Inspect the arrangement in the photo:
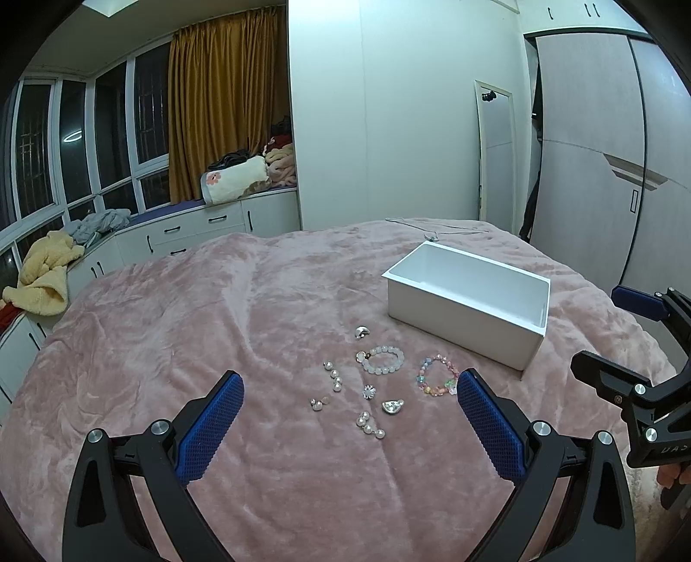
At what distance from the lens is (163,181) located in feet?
5.851

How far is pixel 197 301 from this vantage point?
0.467 meters

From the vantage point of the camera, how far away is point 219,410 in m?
0.085

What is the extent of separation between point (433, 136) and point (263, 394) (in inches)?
63.86

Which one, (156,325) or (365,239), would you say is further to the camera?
(365,239)

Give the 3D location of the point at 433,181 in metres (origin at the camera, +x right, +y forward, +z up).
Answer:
(0.536, 1.491, 0.729)

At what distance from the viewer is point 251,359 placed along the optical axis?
38.3 cm

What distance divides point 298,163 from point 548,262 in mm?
1191

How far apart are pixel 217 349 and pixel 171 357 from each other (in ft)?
0.272

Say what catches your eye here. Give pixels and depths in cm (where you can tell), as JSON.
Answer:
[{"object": "open white box", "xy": [469, 298]}, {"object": "pink blanket", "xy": [151, 329], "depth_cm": 45.4}]

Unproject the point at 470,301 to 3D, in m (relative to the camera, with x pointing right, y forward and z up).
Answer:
(0.267, 0.537, -0.006)

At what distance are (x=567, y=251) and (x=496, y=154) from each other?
85.7cm

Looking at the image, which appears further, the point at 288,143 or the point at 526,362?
the point at 288,143

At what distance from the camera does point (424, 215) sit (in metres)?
1.595

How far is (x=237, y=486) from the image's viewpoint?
0.224 meters

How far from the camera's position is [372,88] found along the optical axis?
1.106 meters

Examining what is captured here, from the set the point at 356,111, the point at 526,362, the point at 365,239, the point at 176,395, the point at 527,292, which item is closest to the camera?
the point at 176,395

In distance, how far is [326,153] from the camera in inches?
48.32
